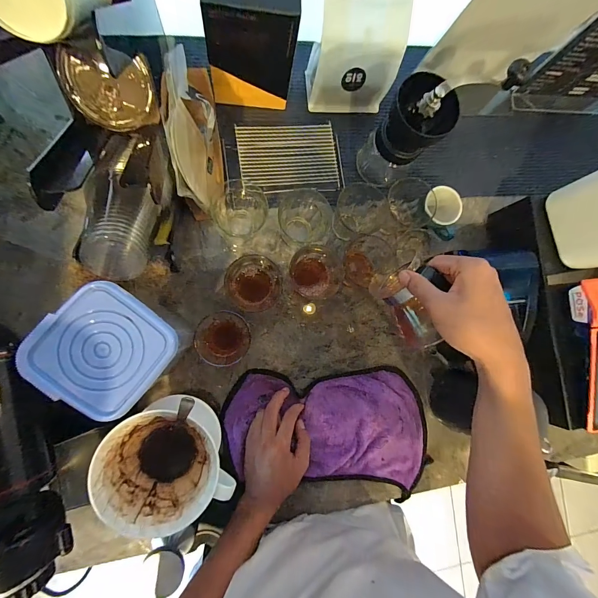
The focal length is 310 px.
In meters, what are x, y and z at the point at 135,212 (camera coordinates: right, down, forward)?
(-0.177, -0.093, 0.334)

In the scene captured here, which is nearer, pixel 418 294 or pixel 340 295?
pixel 418 294

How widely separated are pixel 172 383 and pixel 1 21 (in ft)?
1.328

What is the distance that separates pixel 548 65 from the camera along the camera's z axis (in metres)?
0.537

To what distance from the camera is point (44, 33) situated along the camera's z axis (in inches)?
8.39

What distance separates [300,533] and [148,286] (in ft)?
1.184

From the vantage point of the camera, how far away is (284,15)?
371mm

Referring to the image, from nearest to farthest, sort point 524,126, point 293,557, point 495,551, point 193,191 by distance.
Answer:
point 495,551, point 293,557, point 193,191, point 524,126

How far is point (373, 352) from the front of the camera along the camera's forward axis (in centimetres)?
52.1

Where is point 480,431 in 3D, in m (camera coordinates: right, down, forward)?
(0.182, 0.133, 0.309)

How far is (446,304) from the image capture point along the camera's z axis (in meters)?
0.301

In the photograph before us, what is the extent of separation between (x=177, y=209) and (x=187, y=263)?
84 mm

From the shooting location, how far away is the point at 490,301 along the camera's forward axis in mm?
283

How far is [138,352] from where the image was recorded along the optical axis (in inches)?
11.41

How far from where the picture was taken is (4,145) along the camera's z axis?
0.459 metres

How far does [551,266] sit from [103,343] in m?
0.608

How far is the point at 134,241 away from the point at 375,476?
492mm

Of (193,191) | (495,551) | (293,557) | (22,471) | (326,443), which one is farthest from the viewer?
(326,443)

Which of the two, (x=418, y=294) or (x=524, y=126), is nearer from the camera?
(x=418, y=294)

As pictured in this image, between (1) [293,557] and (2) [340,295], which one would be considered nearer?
(1) [293,557]

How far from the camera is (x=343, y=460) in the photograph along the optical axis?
0.480 m

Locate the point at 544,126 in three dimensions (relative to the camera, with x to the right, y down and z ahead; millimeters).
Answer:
(516, -361, 646)

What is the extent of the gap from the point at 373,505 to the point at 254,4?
0.717m
